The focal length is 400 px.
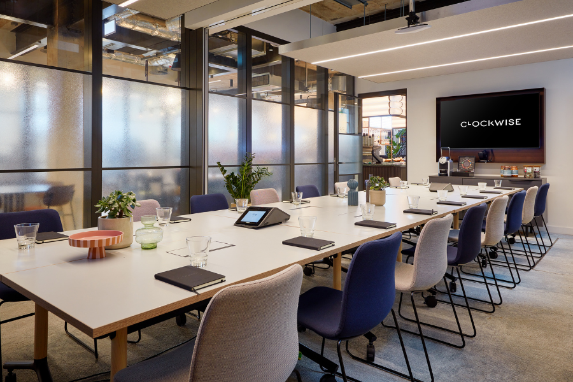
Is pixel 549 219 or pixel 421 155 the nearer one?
pixel 549 219

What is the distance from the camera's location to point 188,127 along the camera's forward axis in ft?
18.5

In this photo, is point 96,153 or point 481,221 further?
point 96,153

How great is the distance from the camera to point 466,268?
14.9ft

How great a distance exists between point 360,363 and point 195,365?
1.59 metres

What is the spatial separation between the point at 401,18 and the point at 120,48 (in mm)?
3315

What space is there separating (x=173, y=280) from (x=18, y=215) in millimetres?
1829

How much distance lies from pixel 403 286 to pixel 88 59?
415 centimetres

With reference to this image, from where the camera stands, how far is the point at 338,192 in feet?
14.3

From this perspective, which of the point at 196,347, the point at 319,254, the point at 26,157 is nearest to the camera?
the point at 196,347

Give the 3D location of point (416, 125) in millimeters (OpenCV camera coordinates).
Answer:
(2672, -1359, 8188)

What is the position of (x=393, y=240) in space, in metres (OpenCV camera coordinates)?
(0.47, 0.22, 1.74)

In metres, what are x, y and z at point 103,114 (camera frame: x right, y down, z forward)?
(-2.12, -0.88, 4.60)

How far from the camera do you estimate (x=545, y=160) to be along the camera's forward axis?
6746 millimetres

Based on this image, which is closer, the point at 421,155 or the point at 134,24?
the point at 134,24

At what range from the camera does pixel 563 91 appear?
21.3ft

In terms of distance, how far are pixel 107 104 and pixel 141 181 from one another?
1.00 m

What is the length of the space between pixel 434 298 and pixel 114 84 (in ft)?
13.6

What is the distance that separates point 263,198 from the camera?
14.1ft

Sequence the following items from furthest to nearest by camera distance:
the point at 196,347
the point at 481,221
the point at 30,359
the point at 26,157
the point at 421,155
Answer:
the point at 421,155, the point at 26,157, the point at 481,221, the point at 30,359, the point at 196,347

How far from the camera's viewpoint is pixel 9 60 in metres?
3.86

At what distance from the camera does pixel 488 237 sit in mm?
3357

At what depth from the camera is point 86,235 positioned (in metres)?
2.01
